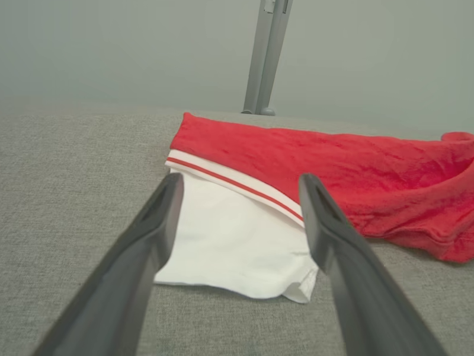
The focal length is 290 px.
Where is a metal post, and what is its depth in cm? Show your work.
Location: (268, 34)
Endpoints: (255, 34), (283, 39)
Size in the image = √((283 − 255)² + (39 − 34)²) = 28 px
Physical size ≈ 6.7 cm
Distance from the camera = focal length × physical size / size in the image = 290 × 6.7 / 28 = 69.4 cm
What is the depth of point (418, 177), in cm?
23.6
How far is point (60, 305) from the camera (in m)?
0.165
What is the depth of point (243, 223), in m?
0.222
